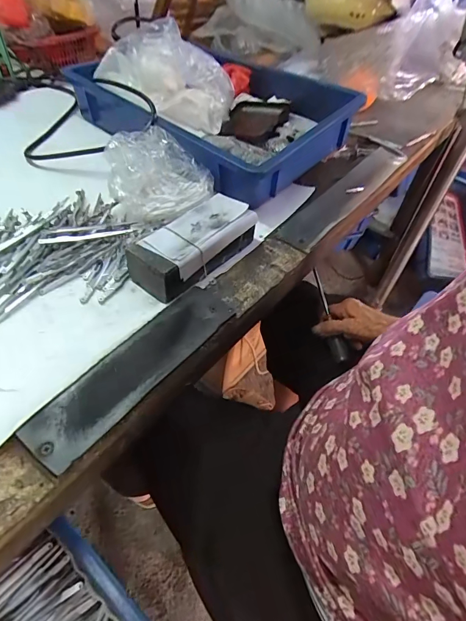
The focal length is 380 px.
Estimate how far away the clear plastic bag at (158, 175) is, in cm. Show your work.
Edges: (108, 181), (213, 181)
Physical size ≈ 13.7 cm
Apparent size = 213 - 108 = 105 px
Distance from the camera = focal length * physical size / apparent size = 380 * 13.7 / 105 = 49.6 cm
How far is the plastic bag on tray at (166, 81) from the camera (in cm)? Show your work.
Edges: (108, 50), (226, 118)
Physical size ≈ 21.3 cm
Apparent size = sqrt((226 - 108)^2 + (118 - 50)^2) = 136 px
Distance from the camera = focal length * physical size / apparent size = 380 * 21.3 / 136 = 59.5 cm
